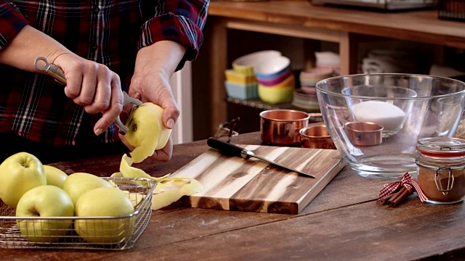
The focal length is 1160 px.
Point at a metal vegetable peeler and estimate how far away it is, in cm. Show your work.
Position in the image: (62, 80)
Edges: (35, 61), (130, 114)
Span in the image = √((130 - 35)² + (114 - 61)²) = 109 px
True span ≈ 15.1 cm
Depth = focal length × true span / span in the image = 1160 × 15.1 / 109 = 160.7 cm
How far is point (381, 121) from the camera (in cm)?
165.2
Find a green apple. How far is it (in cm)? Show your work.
Position in the image: (104, 209)
Edges: (75, 220), (134, 210)
Span in the image = √((134 - 75)² + (220 - 210)²) = 60 px
True span ≈ 7.2 cm
Depth = focal length × true span / span in the image = 1160 × 7.2 / 60 = 139.2 cm
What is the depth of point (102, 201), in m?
1.39
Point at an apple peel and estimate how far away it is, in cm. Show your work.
Position in the image: (163, 184)
Edges: (120, 170), (192, 194)
Span in the image = √((192 - 120)² + (194 - 170)²) = 76 px
True span ≈ 10.4 cm
Depth = focal length × true span / span in the image = 1160 × 10.4 / 76 = 158.7 cm
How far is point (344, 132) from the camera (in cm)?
168.4
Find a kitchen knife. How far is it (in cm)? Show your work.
Position in the image: (244, 154)
Edges: (206, 141), (314, 177)
Span in the image = √((314 - 206)² + (177 - 141)²) = 114 px
True span ≈ 17.0 cm
Depth = focal length × true span / span in the image = 1160 × 17.0 / 114 = 173.0 cm
